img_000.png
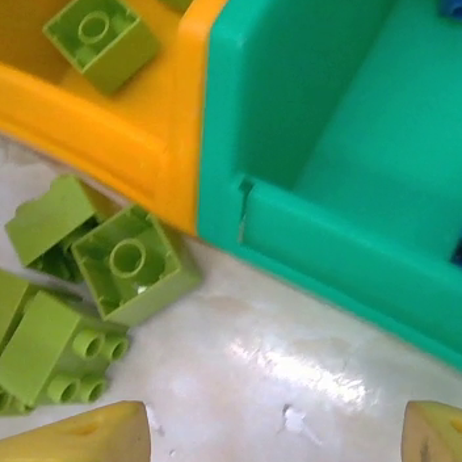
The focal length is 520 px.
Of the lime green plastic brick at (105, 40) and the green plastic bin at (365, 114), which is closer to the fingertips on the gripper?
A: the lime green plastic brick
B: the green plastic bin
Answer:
B
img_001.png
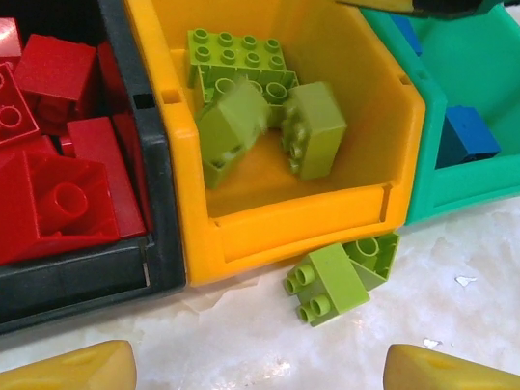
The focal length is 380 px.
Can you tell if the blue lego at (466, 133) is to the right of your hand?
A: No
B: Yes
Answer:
B
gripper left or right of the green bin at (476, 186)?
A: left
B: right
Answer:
A
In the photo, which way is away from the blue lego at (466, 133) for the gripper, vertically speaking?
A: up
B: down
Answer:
B
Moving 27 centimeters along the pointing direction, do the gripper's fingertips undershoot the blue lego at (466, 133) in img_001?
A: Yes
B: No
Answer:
B
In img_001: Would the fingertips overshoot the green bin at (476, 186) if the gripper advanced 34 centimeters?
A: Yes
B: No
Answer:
A
